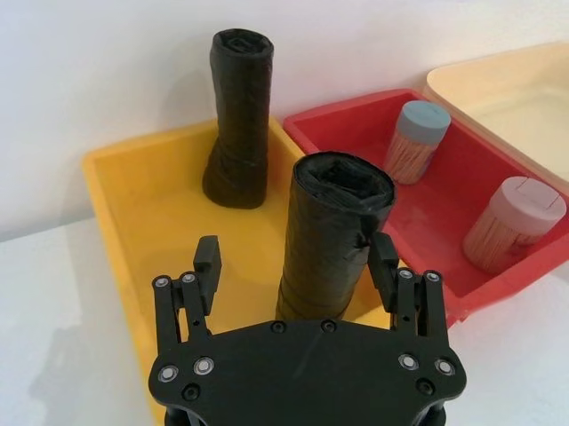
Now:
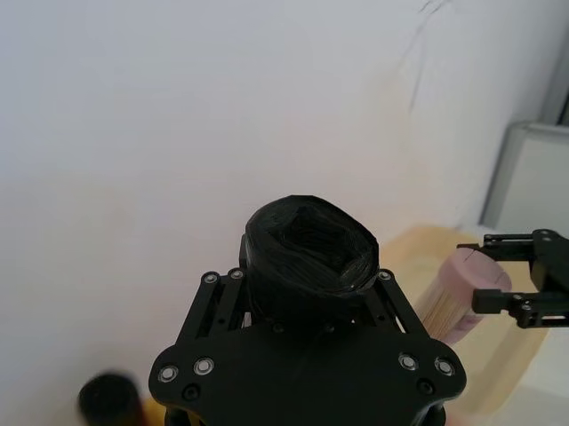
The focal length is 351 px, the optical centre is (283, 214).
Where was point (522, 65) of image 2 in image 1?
out of view
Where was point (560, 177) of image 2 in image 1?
out of view
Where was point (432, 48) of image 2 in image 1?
out of view
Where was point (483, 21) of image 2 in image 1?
out of view
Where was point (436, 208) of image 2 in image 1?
out of view
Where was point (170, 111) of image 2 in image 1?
out of view
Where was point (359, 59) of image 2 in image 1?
out of view
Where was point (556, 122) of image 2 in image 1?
out of view
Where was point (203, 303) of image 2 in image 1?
on the gripper
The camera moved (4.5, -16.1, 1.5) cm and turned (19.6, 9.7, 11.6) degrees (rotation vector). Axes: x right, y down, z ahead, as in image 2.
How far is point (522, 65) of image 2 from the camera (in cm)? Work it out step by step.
In image 1: out of view, so can't triangulate
Depth by eye ≈ 78.4 cm
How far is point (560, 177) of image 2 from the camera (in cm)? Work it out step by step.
In image 1: out of view, so can't triangulate
Depth by eye ≈ 80.1 cm
